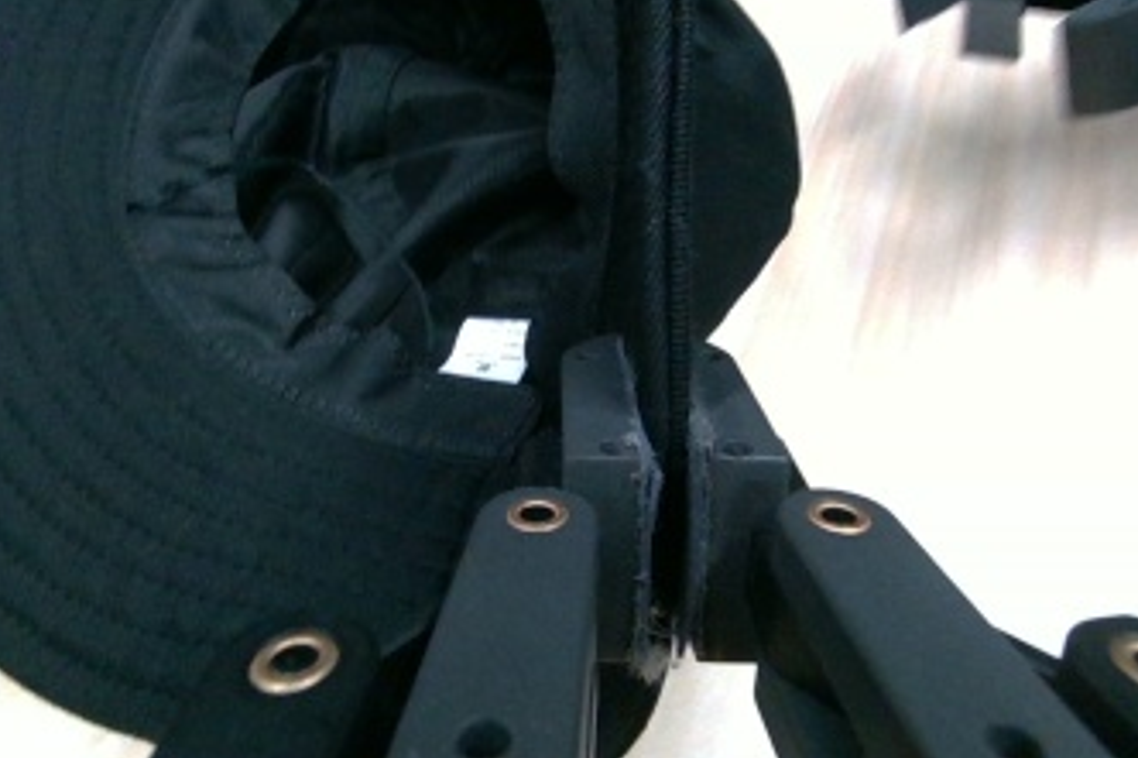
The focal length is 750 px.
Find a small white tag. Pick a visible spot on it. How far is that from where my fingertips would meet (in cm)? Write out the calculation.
Where the fingertips would meet: pixel (639, 399), depth: about 11.4 cm
Small white tag: pixel (481, 351), depth: about 20.9 cm
Ahead = object depth - fingertip depth = 20.9 - 11.4 = 9.5 cm
Right of the fingertips: about -3.6 cm
Down from the fingertips: about -0.7 cm
Straight-line distance = sqrt(ahead^2 + right^2 + down^2) = sqrt(9.5^2 + (-3.6)^2 + (-0.7)^2) = 10.2 cm
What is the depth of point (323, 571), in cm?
17.1
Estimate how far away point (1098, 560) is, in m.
0.163
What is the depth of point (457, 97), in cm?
23.5
